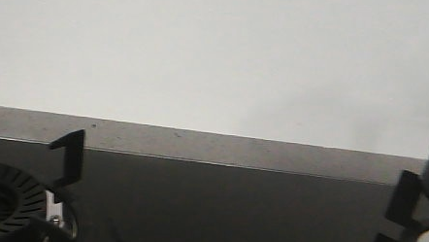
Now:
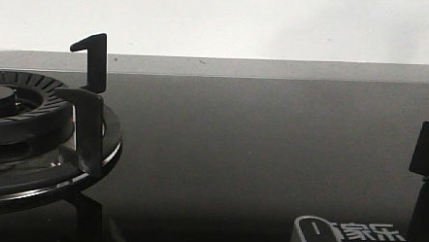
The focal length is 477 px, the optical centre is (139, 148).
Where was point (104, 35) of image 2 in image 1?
[82, 132]
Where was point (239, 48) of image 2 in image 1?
[213, 123]
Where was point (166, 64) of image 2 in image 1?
[142, 136]
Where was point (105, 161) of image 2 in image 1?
out of view
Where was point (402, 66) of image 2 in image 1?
[363, 155]
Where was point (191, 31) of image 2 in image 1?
[169, 104]
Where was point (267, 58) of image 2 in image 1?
[239, 135]
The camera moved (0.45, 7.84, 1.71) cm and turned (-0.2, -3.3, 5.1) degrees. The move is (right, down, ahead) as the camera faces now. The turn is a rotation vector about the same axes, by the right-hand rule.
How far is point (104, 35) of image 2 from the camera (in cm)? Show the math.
Match in image 1: (82, 132)
Lens distortion: small
Without the rotation = (82, 132) rotated by (0.2, 3.3, -5.1) degrees = (108, 134)
Disparity in y = 134 - 35 = 99 px
Pixels from centre = 134 - 148 = -14 px
Depth = (focal length · move down - pixels from centre · move ahead) / disparity = (477 · 7.84 - (-14) · 1.71) / 99 = (3739.68 - (-23.94)) / 99 = 3763.62 / 99 = 38.0 cm
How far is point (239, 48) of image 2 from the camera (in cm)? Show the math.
Match in image 1: (213, 123)
Lens distortion: small
Without the rotation = (213, 123) rotated by (0.2, 3.3, -5.1) degrees = (239, 113)
Disparity in y = 113 - 48 = 65 px
Pixels from centre = 113 - 148 = -35 px
Depth = (focal length · move down - pixels from centre · move ahead) / disparity = (477 · 7.84 - (-35) · 1.71) / 65 = (3739.68 - (-59.85)) / 65 = 3799.53 / 65 = 58.5 cm
